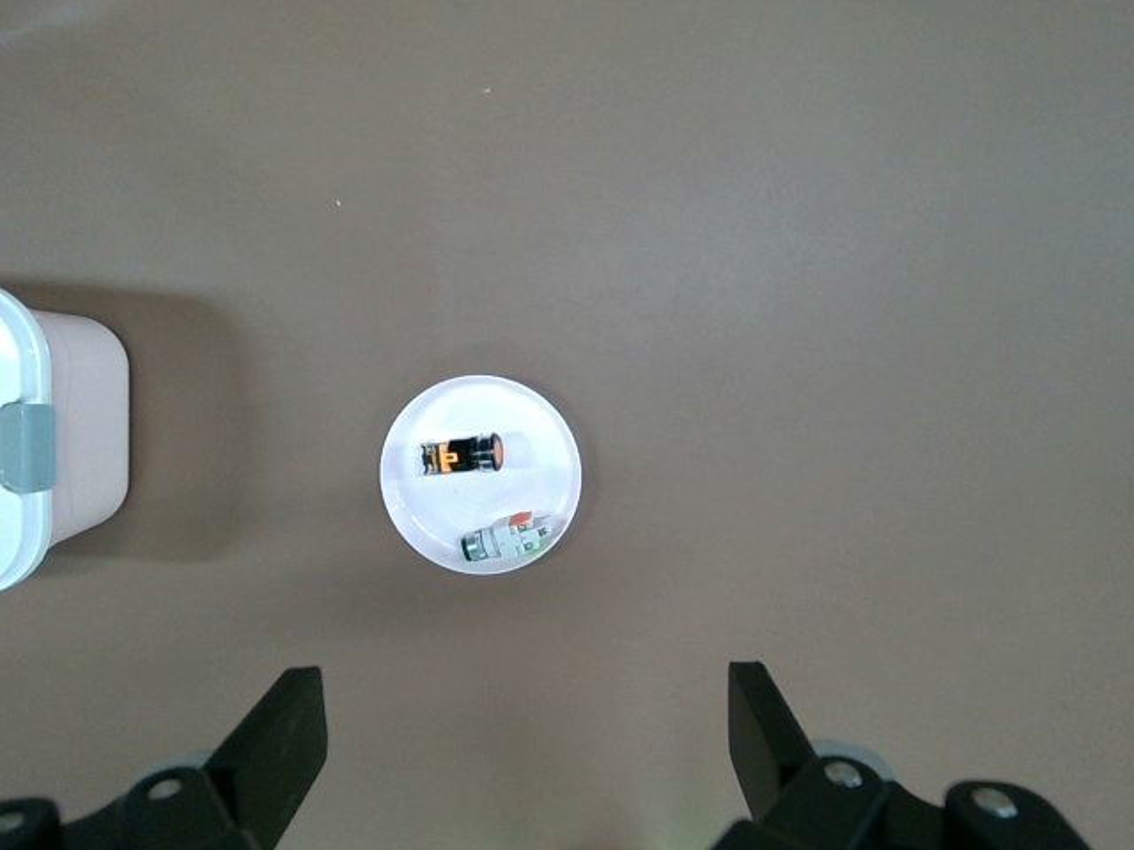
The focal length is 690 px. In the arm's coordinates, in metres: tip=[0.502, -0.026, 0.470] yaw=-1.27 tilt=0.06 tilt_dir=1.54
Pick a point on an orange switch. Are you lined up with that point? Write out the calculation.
Orange switch: at (463, 455)
Going straight down, the gripper lands at: (584, 443)
Offset right in the picture ≈ -0.106 m
Offset up in the picture ≈ -0.007 m
Picture right, in the arm's axes = (cos(yaw), sin(yaw)) = (cos(-1.27), sin(-1.27)) = (0.296, -0.955)
Picture up, in the arm's axes = (-sin(yaw), cos(yaw)) = (0.955, 0.296)
Move = offset right · picture right + offset up · picture up = -0.106 · (0.296, -0.955) + (-0.007) · (0.955, 0.296) = (-0.038, 0.099) m
Goal = tip + move = (0.502, -0.026) + (-0.038, 0.099) = (0.464, 0.073) m
Length of the move = √((-0.038)² + 0.099²) = 0.106 m
Lined up (within 0.02 m)? 0.106 ≥ 0.02, so no
